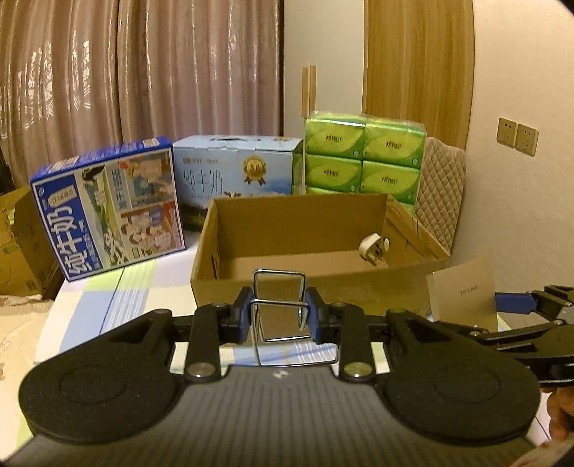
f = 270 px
Seen from the camera, the checked tablecloth located at (108, 305) lies at a depth of 15 in.
The spot at pixel (432, 105) has a depth from the camera of 27 in.
The spot at pixel (319, 129) lies at roughly 21 in from the camera.
Measured from the camera, the single white plug located at (373, 248) is 20 in away.
